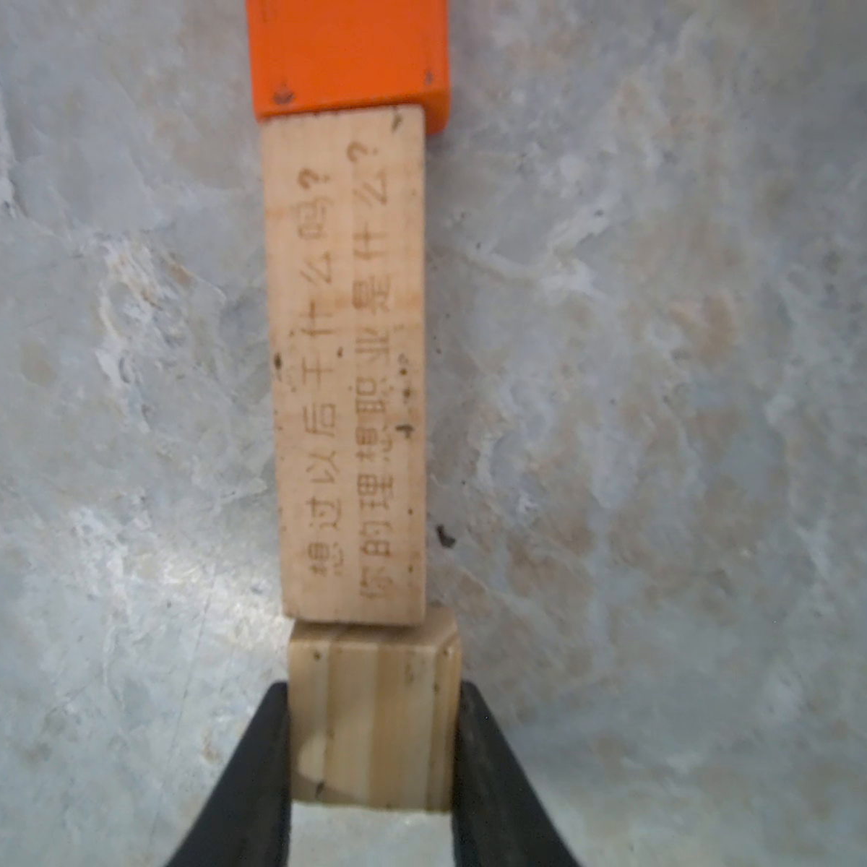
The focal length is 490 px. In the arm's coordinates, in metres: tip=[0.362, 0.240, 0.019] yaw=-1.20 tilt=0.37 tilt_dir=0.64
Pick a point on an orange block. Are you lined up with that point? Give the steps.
Orange block: pixel (345, 51)
Where the gripper would land: (380, 710)
Offset right in the picture ≈ -0.005 m
Offset up in the picture ≈ 0.104 m
Picture right, in the arm's axes = (cos(yaw), sin(yaw)) = (cos(-1.20), sin(-1.20)) = (0.362, -0.932)
Picture up, in the arm's axes = (-sin(yaw), cos(yaw)) = (0.932, 0.362)
Move = offset right × picture right + offset up × picture up = -0.005 × (0.362, -0.932) + 0.104 × (0.932, 0.362) = (0.095, 0.042) m
Goal = tip + move = (0.362, 0.240) + (0.095, 0.042) = (0.457, 0.282) m
Distance to move = √(0.095² + 0.042²) = 0.104 m
Lined up (within 0.02 m)? 0.104 ≥ 0.02, so no
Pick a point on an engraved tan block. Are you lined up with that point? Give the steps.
Engraved tan block: pixel (349, 360)
Where the gripper would land: (380, 710)
Offset right in the picture ≈ -0.005 m
Offset up in the picture ≈ 0.063 m
Picture right, in the arm's axes = (cos(yaw), sin(yaw)) = (cos(-1.20), sin(-1.20)) = (0.362, -0.932)
Picture up, in the arm's axes = (-sin(yaw), cos(yaw)) = (0.932, 0.362)
Move = offset right × picture right + offset up × picture up = -0.005 × (0.362, -0.932) + 0.063 × (0.932, 0.362) = (0.057, 0.027) m
Goal = tip + move = (0.362, 0.240) + (0.057, 0.027) = (0.419, 0.267) m
Distance to move = √(0.057² + 0.027²) = 0.063 m
Lined up (within 0.02 m)? 0.063 ≥ 0.02, so no
